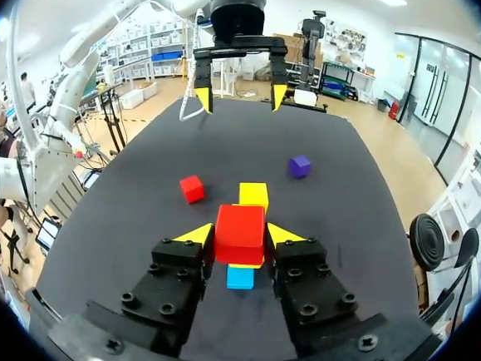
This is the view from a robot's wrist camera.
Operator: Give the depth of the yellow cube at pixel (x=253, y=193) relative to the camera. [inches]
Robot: approx. 7.5 inches
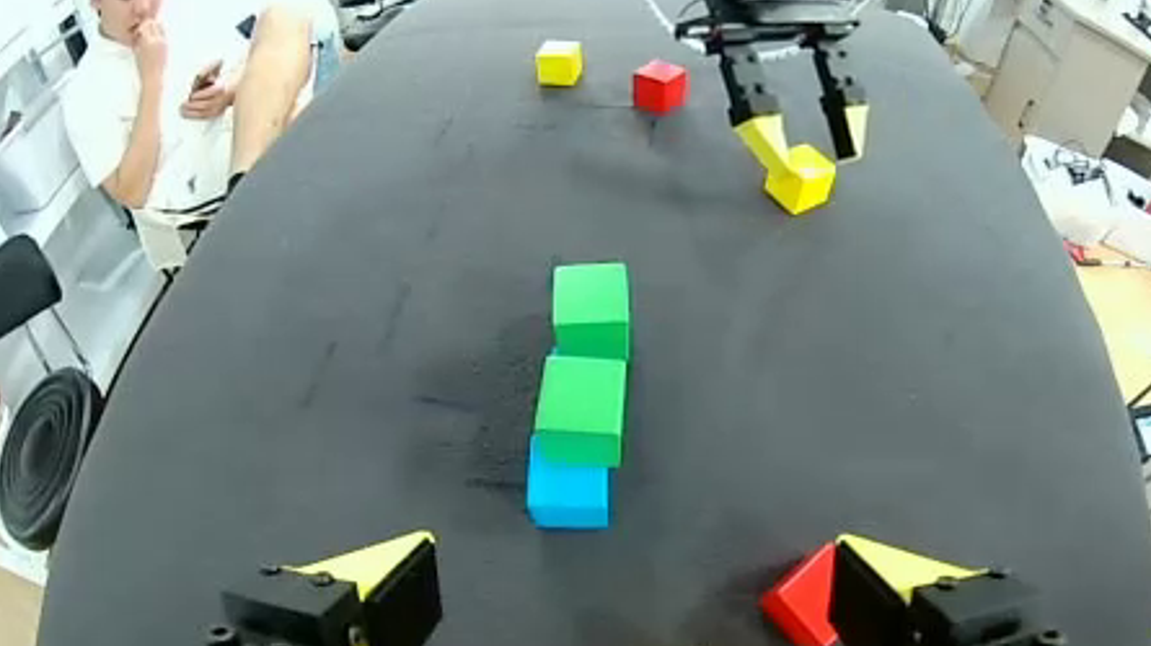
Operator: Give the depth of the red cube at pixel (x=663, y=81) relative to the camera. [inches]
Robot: approx. 14.7 inches
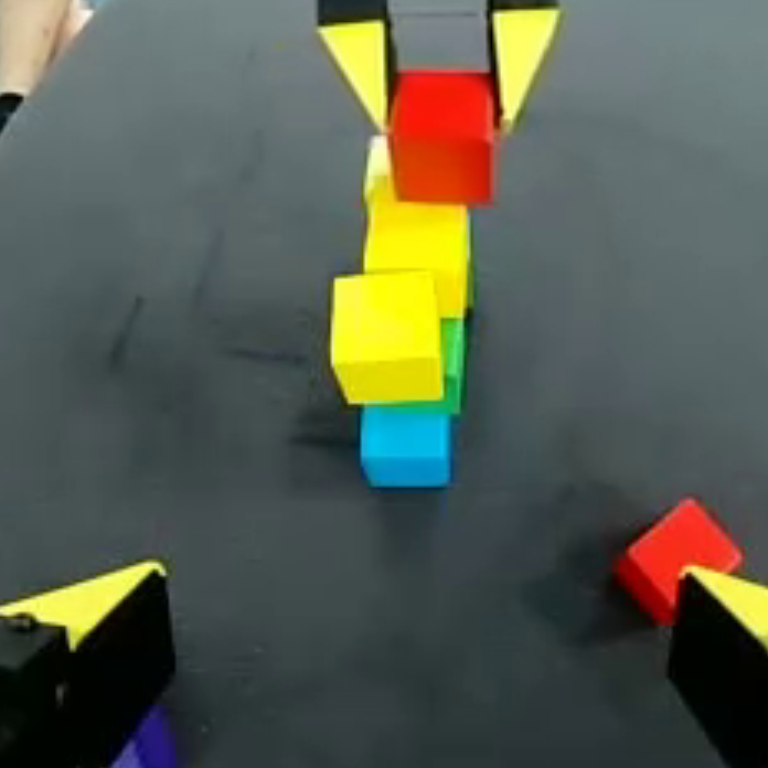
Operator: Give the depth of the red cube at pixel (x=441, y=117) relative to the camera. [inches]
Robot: approx. 7.8 inches
